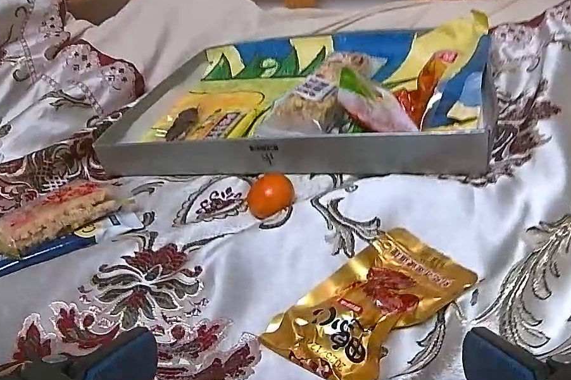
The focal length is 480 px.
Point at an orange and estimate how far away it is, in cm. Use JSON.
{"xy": [270, 194], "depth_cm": 32.6}
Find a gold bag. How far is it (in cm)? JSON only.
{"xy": [368, 303], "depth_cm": 23.7}
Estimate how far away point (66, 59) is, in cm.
53.7
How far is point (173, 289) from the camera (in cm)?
25.9
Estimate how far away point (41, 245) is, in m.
0.310
